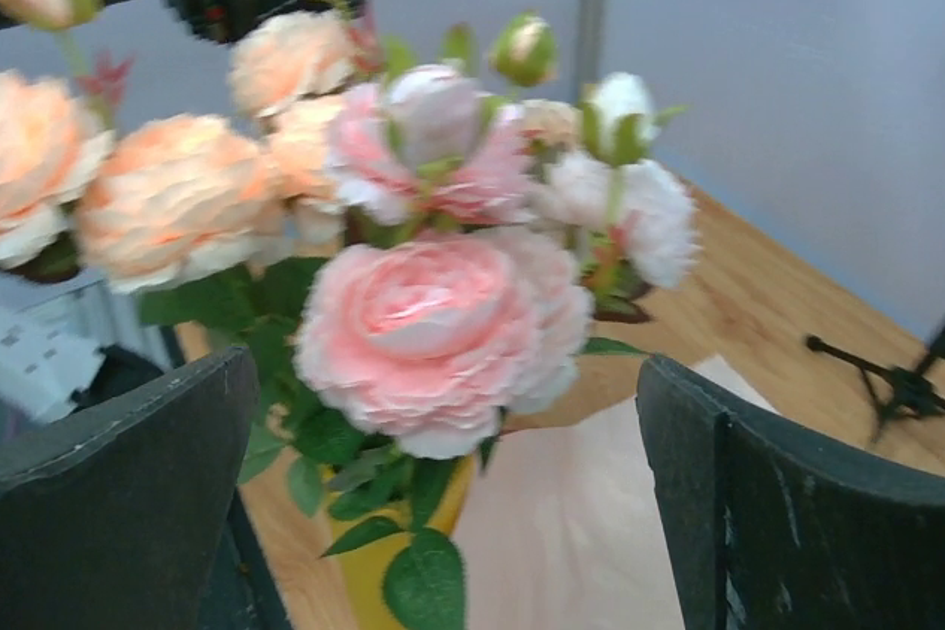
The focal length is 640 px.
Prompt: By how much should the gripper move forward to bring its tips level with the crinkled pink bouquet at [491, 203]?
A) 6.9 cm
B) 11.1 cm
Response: A

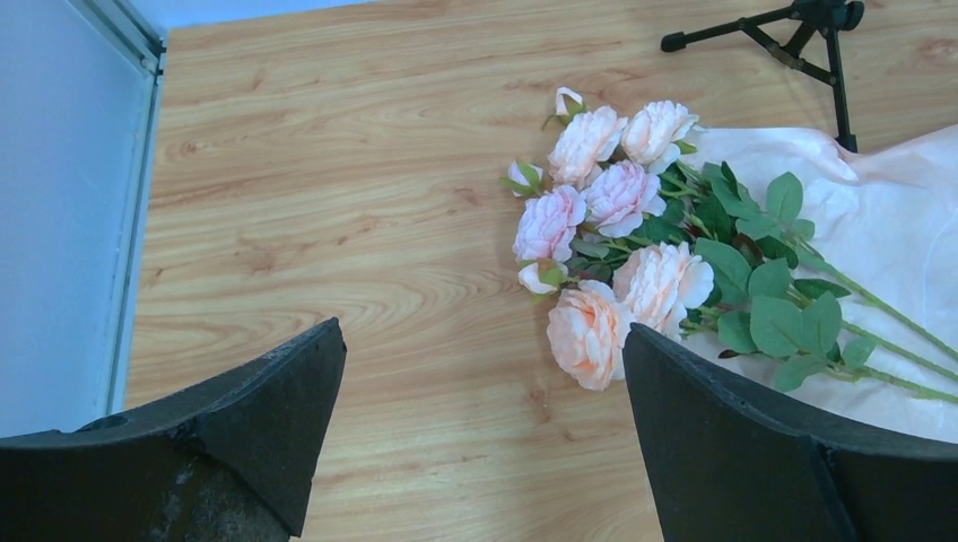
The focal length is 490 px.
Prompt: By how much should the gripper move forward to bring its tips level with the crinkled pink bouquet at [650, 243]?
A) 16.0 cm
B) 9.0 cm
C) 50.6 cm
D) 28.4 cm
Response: A

